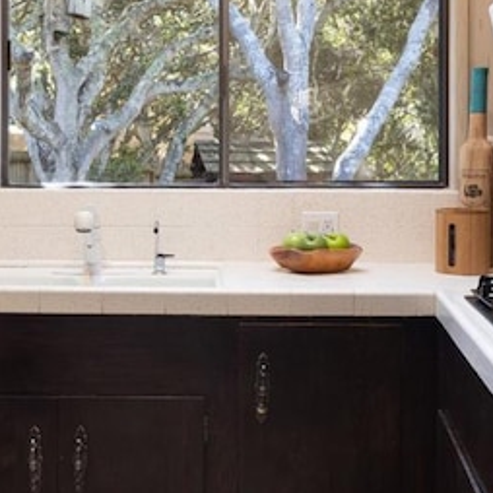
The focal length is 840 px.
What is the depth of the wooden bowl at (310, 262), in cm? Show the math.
Opposite edges: (271, 257), (360, 256)
Physical span ≈ 24.4 cm
Apparent span = √((360 - 271)² + (257 - 256)²) = 89 px
Distance from the camera = focal length · physical span / apparent span = 840 · 24.4 / 89 = 230.3 cm
